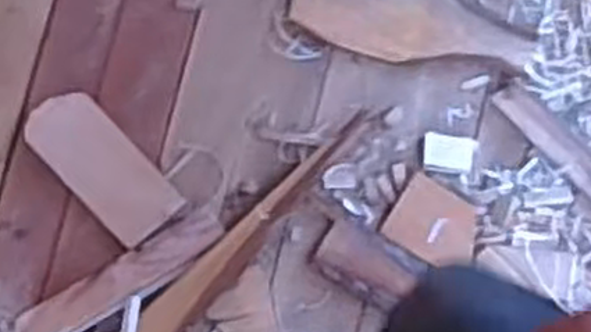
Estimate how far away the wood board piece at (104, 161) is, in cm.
133.2
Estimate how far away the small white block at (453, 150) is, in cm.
138.1
